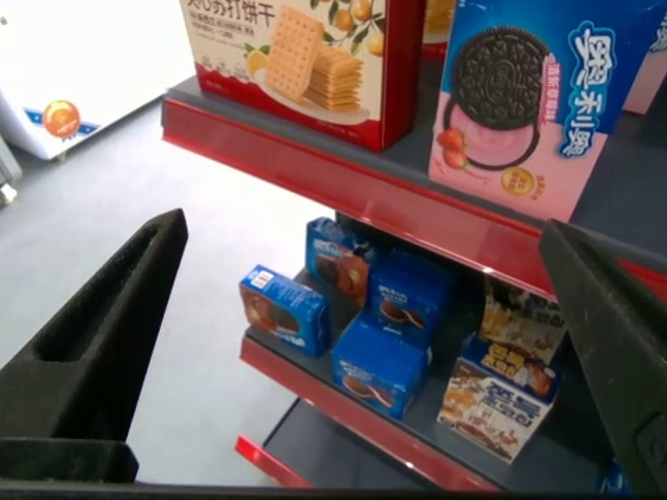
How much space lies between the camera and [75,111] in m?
1.801

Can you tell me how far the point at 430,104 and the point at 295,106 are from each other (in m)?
0.110

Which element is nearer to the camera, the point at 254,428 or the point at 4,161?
the point at 254,428

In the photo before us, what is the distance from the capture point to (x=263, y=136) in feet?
1.187

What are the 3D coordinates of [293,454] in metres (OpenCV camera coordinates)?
(-0.083, 0.439, 0.955)

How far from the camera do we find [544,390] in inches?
18.37

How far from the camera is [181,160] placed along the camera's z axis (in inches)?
70.93

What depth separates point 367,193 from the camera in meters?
0.330

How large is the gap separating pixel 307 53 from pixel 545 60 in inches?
6.21

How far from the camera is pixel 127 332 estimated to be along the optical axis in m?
0.095

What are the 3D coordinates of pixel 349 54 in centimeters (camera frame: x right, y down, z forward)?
(1.1, -12.7, 29.6)

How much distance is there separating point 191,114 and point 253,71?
0.078 meters

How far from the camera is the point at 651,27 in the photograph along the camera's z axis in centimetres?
19.4

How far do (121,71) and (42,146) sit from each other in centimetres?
45.5

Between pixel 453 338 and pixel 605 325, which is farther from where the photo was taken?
pixel 453 338

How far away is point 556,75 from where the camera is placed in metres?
0.224

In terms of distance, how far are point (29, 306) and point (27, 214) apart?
44.6cm

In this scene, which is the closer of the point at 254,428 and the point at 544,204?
the point at 544,204

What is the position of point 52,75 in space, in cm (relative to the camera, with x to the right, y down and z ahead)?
(-105.8, -65.7, 167.9)

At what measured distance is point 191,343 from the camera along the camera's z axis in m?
1.264

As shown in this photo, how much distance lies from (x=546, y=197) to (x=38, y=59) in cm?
192.5

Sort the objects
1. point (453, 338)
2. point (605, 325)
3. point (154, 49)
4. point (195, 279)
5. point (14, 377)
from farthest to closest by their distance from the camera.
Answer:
point (154, 49) > point (195, 279) > point (453, 338) > point (605, 325) > point (14, 377)

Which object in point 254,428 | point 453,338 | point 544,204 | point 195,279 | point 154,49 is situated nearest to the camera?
point 544,204
